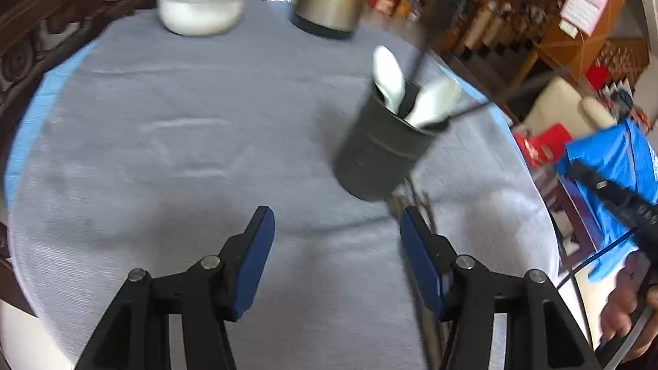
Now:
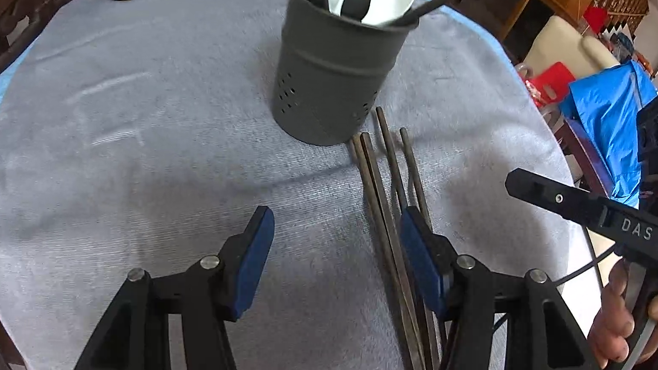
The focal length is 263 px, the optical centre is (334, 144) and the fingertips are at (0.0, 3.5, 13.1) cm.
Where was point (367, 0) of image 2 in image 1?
[413, 97]
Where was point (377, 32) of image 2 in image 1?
[423, 134]
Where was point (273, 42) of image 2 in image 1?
[330, 113]
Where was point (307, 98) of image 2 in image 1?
[371, 169]
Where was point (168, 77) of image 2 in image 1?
[243, 128]
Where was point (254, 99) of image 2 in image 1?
[319, 160]
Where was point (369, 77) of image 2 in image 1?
[409, 159]
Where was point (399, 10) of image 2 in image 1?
[437, 113]
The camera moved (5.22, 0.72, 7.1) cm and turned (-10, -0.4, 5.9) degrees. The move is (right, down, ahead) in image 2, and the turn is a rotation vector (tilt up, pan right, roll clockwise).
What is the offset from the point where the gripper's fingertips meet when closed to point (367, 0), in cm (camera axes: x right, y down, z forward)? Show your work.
Same point in image 1: (413, 97)
Lens distortion: large, but it mostly cancels out here
Without the rotation = (413, 97) rotated by (10, 0.4, -5.9) degrees = (411, 39)
Parallax in x = 411 - 367 = 44 px
Pixels from centre = 411 - 334 = 77 px
Depth = (focal length * move right - pixels from centre * move ahead) / parallax = (263 * 5.22 - 77 * 7.1) / 44 = (1372.86 - 546.7) / 44 = 826.16 / 44 = 18.8 cm
Right of the camera ~ 2.6 cm
Down from the camera ~ -11.6 cm
From the fingertips = (right, down, depth) - fingertips = (2.6, -11.6, 18.8) - (0.0, 3.5, 13.1) = (2.6, -15.1, 5.7) cm
Would closing now pinch that exact spot? no
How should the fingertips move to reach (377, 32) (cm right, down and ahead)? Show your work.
Same point in image 1: (423, 134)
Lens distortion: too large to triangulate
Estimated depth ~ 12.9 cm
Right of the camera ~ 2.3 cm
Down from the camera ~ -5.9 cm
From the fingertips = (right, down, depth) - fingertips = (2.3, -5.9, 12.9) - (0.0, 3.5, 13.1) = (2.3, -9.4, -0.2) cm
Would closing now pinch that exact spot? no
